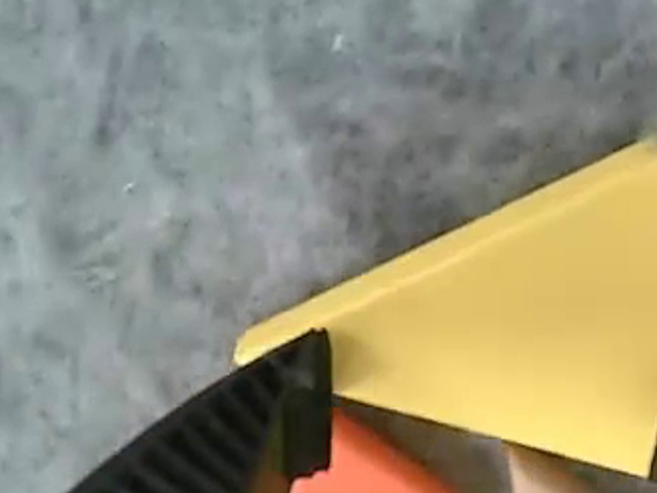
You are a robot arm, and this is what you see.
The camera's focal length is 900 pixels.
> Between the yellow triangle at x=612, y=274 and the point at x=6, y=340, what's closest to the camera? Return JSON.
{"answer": "yellow triangle at x=612, y=274"}
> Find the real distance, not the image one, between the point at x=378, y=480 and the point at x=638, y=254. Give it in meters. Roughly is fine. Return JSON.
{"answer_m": 0.05}
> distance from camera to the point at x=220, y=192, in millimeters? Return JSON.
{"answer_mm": 127}
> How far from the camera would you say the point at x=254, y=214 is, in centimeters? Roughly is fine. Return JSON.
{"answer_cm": 13}
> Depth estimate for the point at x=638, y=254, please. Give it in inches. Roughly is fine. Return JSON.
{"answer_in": 5}
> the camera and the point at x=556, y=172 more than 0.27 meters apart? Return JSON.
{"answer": false}
